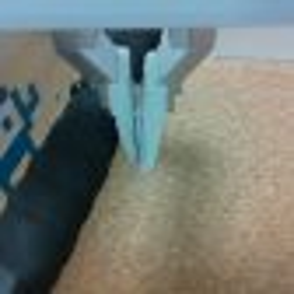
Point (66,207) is 0.04 metres above the table.
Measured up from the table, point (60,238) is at 0.03 metres.
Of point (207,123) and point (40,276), point (207,123) is lower.
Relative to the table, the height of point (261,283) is 0.00 metres.
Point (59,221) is 0.04 metres above the table.
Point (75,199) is 0.03 metres above the table.
